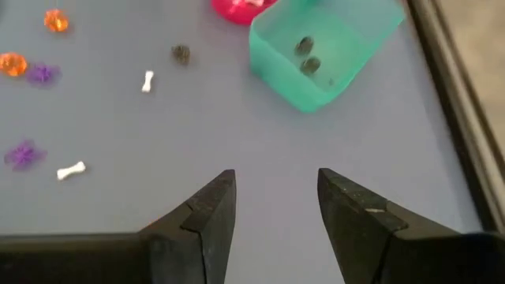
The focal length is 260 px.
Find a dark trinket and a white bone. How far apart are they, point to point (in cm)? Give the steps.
Dark trinket: pixel (304, 46), depth ~ 34.9 cm
White bone: pixel (77, 168), depth ~ 26.1 cm
Gap across the image ~ 29.6 cm
Depth gap = 34.9 - 26.1 = 8.8 cm
Distance = sqrt(gap across the image**2 + depth gap**2) = sqrt(29.6**2 + 8.8**2) = 30.9 cm
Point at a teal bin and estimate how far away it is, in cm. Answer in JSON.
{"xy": [349, 26], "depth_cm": 38.8}
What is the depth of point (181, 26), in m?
0.34
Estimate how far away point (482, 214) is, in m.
0.32
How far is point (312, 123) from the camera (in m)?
0.33
